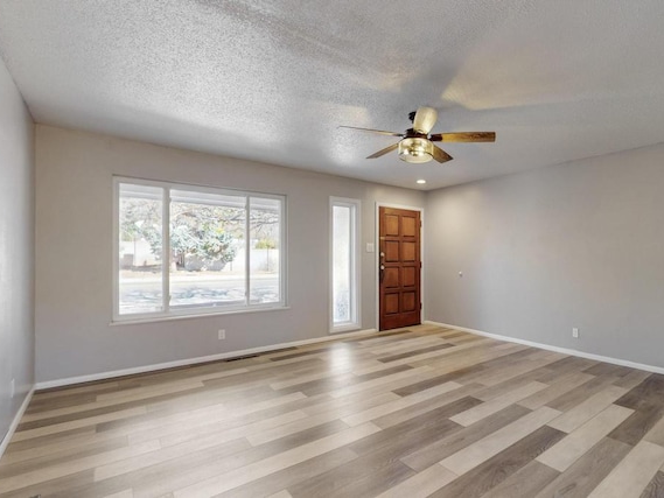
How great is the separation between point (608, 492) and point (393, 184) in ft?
16.1

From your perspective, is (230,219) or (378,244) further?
(378,244)

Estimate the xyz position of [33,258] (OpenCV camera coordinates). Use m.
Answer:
(-2.82, 0.09, 3.31)

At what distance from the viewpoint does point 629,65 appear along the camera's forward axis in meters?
2.25

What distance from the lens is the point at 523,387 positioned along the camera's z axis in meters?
3.31

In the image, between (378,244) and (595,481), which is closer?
(595,481)

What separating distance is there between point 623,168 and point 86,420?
6.00 m

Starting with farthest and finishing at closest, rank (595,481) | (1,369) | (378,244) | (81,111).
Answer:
(378,244) → (81,111) → (1,369) → (595,481)

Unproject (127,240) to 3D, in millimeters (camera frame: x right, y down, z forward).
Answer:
(-2272, -90, 3868)

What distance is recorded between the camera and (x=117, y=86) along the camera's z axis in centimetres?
265

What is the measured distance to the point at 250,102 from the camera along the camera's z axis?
9.46 ft

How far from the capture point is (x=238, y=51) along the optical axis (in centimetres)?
218

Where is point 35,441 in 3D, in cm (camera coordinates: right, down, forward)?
(-205, 133, 242)

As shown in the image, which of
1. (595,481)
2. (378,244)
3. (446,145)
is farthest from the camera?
(378,244)

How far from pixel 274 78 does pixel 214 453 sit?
2.62 meters

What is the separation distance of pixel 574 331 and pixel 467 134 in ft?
11.2

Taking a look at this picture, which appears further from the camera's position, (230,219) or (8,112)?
(230,219)

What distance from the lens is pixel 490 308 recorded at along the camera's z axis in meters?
5.41

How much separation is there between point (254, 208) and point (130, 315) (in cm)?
198

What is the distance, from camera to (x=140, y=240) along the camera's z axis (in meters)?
3.94

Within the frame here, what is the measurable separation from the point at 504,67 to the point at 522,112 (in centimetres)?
89

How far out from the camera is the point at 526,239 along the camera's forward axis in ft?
16.3

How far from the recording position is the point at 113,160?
12.3 feet
